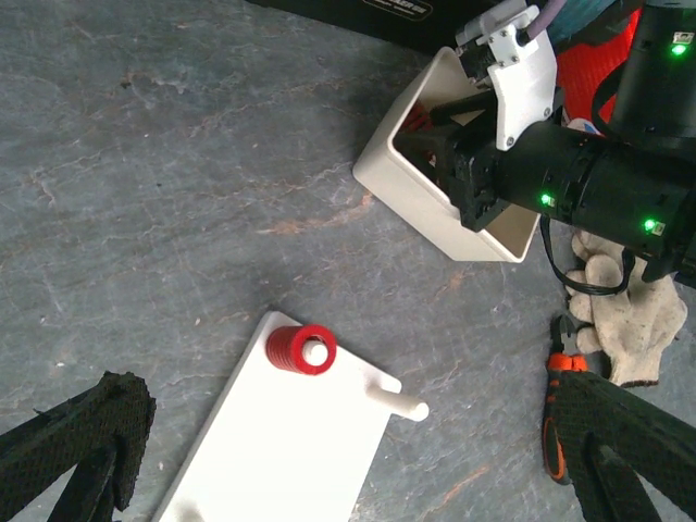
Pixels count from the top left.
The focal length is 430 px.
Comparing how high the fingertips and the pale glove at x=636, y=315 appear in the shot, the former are lower.
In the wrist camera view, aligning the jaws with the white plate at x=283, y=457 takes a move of 5.0 centimeters left and 16.7 centimeters down.
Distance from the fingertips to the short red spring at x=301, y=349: 16.0 centimeters.
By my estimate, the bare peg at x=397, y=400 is 29.5 centimeters from the camera.
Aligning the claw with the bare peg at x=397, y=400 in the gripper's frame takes 2.8 centimeters right and 14.1 centimeters down.
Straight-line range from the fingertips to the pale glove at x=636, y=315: 44.2 centimeters.
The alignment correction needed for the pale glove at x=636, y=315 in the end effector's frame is 28.5 centimeters right and 16.1 centimeters down.
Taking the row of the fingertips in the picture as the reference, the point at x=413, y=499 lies below it.
